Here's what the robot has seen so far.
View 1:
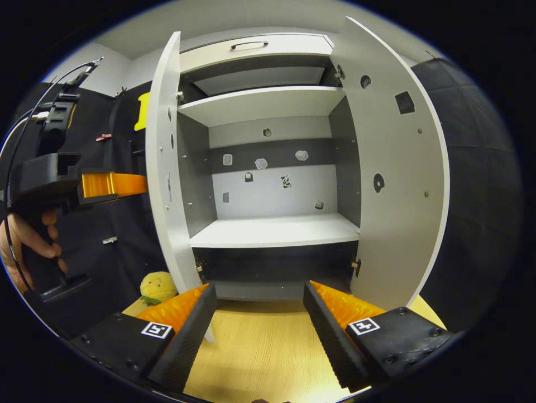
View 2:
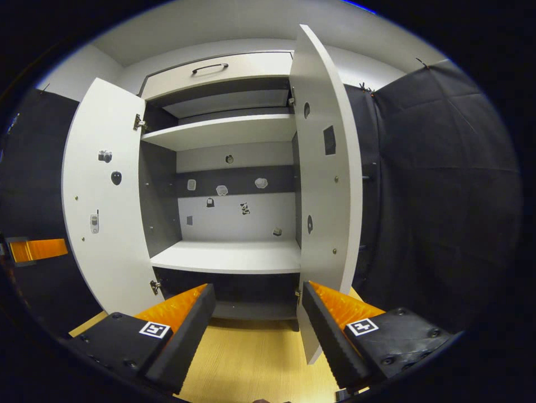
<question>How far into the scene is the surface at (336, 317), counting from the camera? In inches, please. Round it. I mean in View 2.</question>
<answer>3 inches</answer>
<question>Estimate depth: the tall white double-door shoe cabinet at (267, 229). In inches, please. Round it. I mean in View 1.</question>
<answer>22 inches</answer>
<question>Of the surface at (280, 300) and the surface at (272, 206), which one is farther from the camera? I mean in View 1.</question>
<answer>The surface at (272, 206)</answer>
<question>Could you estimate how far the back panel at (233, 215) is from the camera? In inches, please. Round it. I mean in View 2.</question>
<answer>29 inches</answer>
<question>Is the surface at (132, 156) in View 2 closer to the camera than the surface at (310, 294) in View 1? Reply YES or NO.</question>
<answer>NO</answer>
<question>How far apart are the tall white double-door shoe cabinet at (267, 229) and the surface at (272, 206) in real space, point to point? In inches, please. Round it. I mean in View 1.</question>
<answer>7 inches</answer>
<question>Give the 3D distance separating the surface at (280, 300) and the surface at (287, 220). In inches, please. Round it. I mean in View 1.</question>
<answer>13 inches</answer>
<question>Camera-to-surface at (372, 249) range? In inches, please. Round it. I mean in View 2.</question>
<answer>39 inches</answer>
